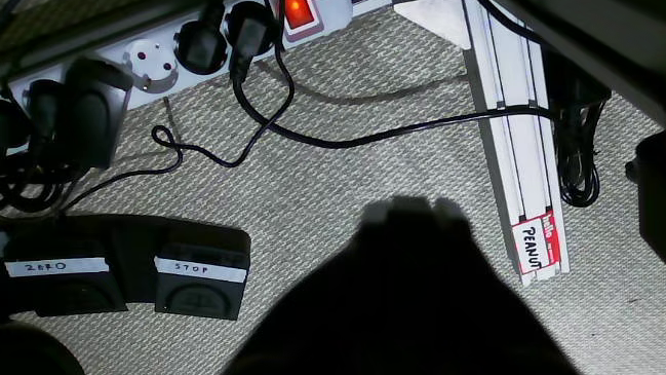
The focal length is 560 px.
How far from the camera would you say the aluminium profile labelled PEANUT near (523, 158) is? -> Depth: 50.8 cm.
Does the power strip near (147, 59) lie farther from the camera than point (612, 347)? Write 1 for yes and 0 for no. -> 0
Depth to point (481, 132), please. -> 53.0 cm.
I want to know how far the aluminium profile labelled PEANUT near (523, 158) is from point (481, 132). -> Just about 4.9 cm.
